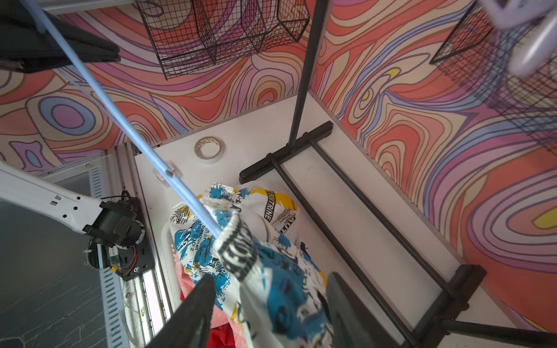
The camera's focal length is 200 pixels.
For this image, is the camera closer to the point at <164, 291> or not, when compared with the point at <356, 230>? Answer yes or no. -> Yes.
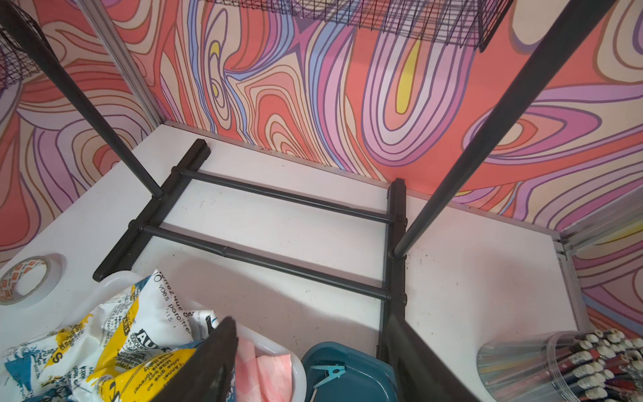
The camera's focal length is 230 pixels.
For this image, is the camera closer to the point at <489, 96> or not, when compared with the point at <268, 44>? Answer yes or no. -> Yes.
